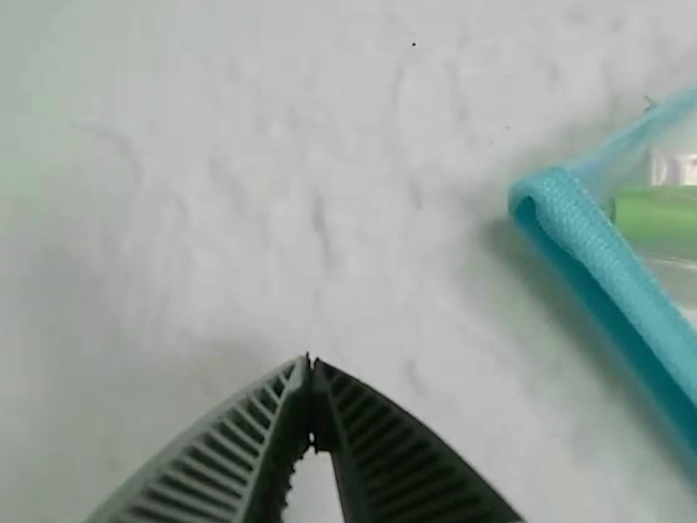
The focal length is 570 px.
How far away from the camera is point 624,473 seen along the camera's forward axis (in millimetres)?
142

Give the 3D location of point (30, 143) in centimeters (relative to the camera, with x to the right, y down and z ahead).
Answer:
(-11.2, -4.1, 19.8)

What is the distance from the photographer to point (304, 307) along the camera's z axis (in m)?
0.17

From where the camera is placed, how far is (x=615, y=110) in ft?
0.57

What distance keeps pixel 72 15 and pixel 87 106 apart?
0.140ft

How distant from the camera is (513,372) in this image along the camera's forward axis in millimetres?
152

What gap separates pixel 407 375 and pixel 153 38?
15.0 centimetres

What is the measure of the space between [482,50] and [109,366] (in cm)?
15.4

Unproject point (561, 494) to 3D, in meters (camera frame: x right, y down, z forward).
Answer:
(0.053, 0.057, 0.142)

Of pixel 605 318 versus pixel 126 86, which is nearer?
pixel 605 318

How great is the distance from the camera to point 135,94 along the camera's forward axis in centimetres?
19.9

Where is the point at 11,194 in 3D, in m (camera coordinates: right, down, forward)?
(-0.115, -0.023, 0.193)

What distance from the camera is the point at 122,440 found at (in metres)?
0.16

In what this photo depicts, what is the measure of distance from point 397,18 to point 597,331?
0.12 meters

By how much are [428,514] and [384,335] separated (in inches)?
2.92

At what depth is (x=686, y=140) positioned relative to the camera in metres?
0.17

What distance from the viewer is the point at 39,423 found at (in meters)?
0.17

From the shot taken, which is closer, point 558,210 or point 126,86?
point 558,210

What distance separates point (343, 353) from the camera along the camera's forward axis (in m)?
0.16

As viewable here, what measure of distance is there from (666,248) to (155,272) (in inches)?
5.87

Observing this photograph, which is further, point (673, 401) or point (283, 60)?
point (283, 60)
